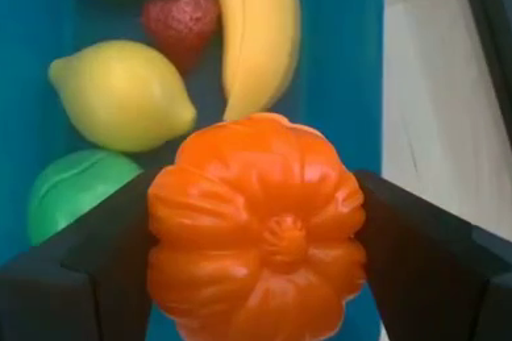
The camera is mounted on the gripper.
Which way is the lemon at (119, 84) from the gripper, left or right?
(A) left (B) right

A

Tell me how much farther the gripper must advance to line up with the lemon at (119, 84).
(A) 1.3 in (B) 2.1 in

B

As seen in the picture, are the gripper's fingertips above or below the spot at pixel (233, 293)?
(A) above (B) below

A

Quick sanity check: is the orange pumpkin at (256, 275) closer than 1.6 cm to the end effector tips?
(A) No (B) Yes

A

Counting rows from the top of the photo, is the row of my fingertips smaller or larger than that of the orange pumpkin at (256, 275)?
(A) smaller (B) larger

A

